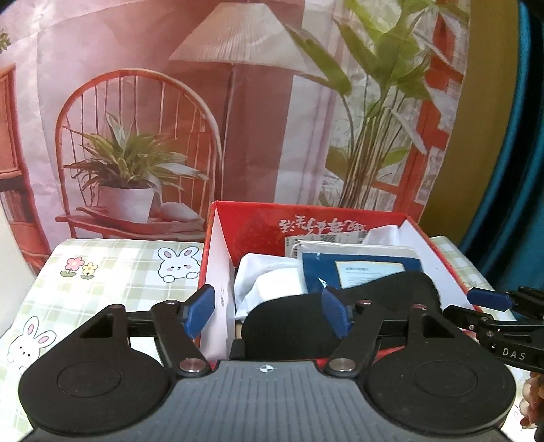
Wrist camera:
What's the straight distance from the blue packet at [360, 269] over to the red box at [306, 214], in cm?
11.5

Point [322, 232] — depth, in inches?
14.5

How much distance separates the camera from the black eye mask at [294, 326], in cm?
22.6

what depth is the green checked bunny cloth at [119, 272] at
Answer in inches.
14.4

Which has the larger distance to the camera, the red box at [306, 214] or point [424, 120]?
point [424, 120]

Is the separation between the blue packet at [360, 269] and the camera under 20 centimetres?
No

